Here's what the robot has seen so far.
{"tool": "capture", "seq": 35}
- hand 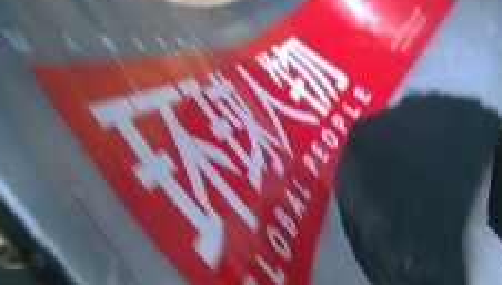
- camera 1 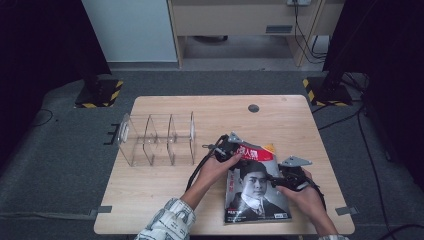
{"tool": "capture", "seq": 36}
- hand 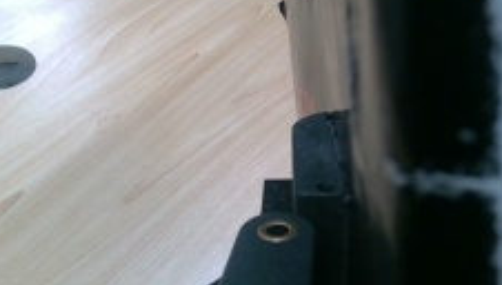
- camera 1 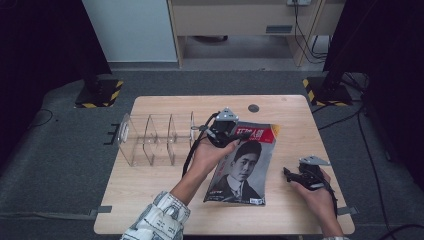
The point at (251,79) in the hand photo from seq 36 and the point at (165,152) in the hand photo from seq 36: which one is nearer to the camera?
the point at (165,152) in the hand photo from seq 36

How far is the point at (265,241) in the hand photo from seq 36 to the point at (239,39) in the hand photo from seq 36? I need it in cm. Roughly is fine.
38 cm

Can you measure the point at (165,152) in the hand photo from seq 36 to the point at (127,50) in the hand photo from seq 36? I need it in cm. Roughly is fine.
11 cm

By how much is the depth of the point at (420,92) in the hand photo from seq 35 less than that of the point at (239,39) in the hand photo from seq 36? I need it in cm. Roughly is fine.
27 cm

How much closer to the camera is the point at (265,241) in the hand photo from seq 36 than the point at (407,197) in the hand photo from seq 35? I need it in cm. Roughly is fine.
7 cm

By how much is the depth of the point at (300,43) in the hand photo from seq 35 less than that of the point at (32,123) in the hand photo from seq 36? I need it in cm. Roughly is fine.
18 cm

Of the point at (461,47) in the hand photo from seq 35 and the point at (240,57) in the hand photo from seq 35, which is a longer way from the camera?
the point at (461,47) in the hand photo from seq 35

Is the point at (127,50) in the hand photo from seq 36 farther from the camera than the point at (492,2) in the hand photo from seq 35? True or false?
true

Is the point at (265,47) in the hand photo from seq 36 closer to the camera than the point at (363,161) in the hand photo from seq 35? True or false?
false

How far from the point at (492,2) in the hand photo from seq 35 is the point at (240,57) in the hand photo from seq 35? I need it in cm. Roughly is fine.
10 cm

